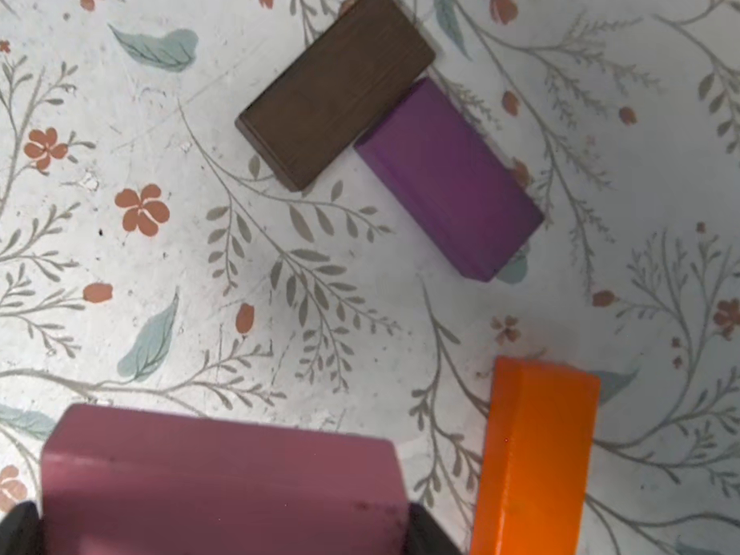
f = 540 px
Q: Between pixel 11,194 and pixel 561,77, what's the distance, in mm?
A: 192
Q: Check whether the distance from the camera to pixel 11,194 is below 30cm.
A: Yes.
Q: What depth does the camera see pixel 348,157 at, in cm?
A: 18.5
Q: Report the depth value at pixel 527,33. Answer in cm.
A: 20.4
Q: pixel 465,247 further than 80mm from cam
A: Yes.
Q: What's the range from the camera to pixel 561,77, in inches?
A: 8.3
